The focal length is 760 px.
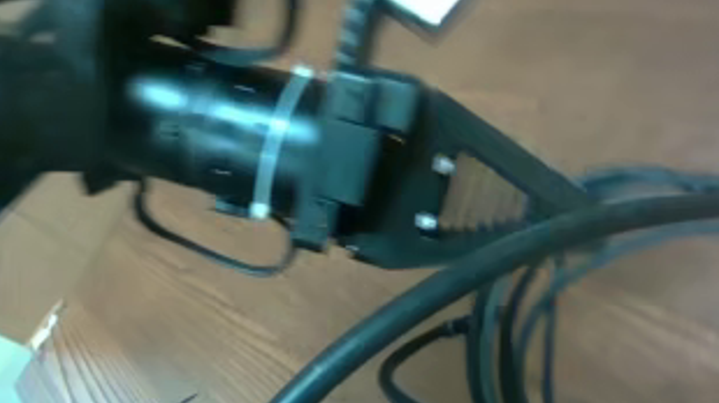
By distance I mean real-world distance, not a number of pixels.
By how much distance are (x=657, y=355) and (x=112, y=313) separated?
0.592 meters

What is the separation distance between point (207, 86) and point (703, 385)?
35.5cm

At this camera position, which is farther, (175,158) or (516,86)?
(516,86)

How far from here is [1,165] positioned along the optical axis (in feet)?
0.797

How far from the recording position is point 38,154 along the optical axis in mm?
249

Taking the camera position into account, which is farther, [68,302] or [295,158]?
[68,302]

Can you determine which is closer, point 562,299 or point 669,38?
point 562,299

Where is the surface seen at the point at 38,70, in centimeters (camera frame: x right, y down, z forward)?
(-11.0, -4.5, 24.3)

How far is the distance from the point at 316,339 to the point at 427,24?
1.423 ft

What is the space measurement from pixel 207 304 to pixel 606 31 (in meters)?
0.444

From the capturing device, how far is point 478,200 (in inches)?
11.12

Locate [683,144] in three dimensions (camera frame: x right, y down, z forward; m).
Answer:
(0.214, -0.039, 0.563)

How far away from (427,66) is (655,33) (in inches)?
7.93

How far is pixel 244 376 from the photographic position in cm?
69.1

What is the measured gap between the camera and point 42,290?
0.916m

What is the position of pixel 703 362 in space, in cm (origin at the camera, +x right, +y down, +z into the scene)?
(19.7, 9.5, 48.8)

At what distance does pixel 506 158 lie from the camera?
27.9 centimetres

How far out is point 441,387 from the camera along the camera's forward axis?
57.4 cm

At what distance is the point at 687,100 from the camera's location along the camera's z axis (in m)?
0.576

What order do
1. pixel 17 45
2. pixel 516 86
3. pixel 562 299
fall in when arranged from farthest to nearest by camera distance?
1. pixel 516 86
2. pixel 562 299
3. pixel 17 45

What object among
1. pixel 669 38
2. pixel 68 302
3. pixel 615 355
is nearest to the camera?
pixel 615 355

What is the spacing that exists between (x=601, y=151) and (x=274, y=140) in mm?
380

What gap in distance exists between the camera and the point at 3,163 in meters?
0.243
